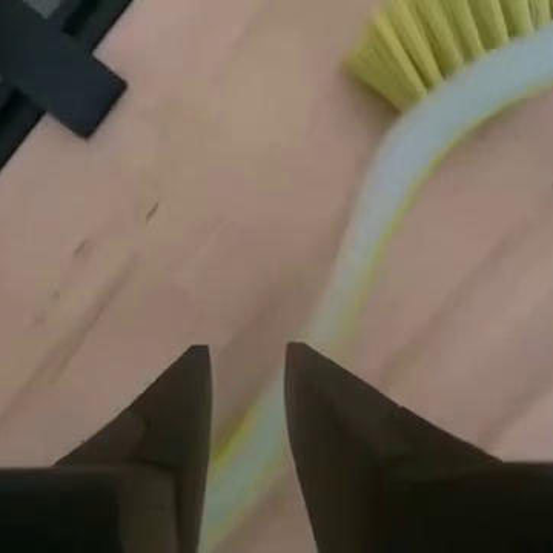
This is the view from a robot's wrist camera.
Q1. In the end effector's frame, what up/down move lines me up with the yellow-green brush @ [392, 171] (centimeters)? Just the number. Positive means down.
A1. -3.4

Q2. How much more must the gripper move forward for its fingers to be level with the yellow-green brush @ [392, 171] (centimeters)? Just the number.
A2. 5.7

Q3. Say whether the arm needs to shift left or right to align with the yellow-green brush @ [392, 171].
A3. right

